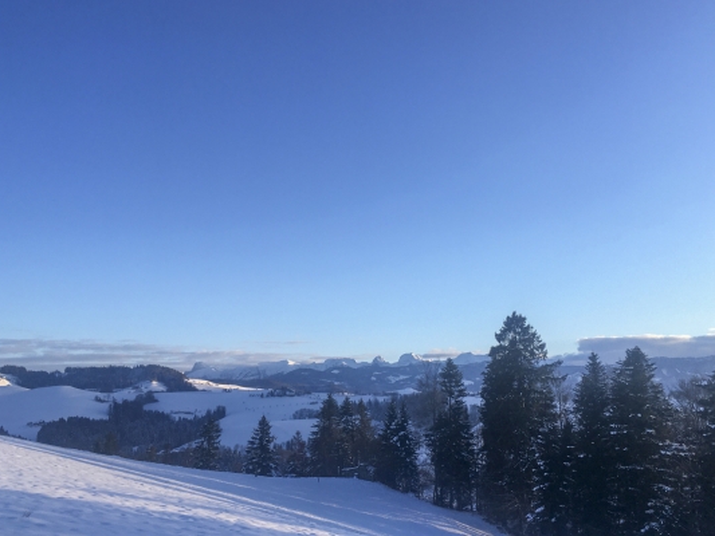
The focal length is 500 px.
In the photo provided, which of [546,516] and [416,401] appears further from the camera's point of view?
[416,401]

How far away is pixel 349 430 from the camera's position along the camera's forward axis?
182 ft

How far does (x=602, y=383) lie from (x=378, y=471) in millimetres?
26604

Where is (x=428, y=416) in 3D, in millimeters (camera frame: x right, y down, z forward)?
(6654, 13916, 46709)

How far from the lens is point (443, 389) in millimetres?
43454

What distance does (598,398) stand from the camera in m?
27.6

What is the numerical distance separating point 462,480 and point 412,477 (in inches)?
347

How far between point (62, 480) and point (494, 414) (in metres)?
24.1

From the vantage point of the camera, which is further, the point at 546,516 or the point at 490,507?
the point at 490,507

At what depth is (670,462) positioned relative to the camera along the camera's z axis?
23380 mm

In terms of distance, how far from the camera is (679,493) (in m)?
22.2

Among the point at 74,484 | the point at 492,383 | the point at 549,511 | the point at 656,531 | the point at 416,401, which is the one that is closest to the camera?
the point at 74,484

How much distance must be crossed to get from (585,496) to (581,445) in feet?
8.59

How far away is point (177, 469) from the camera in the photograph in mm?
34726

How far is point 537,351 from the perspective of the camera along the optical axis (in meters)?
32.3

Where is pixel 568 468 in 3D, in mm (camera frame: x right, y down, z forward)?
(11661, 11143, 27587)

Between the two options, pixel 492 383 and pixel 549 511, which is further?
pixel 492 383

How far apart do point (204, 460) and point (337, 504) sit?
97.4 feet

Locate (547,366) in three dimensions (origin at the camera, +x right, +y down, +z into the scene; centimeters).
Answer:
(1228, 641, 3215)

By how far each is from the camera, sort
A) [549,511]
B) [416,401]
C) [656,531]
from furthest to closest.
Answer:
[416,401] > [549,511] > [656,531]

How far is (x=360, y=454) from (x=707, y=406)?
3935cm

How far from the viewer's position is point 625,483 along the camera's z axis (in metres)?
24.3

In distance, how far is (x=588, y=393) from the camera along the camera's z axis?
93.4 feet
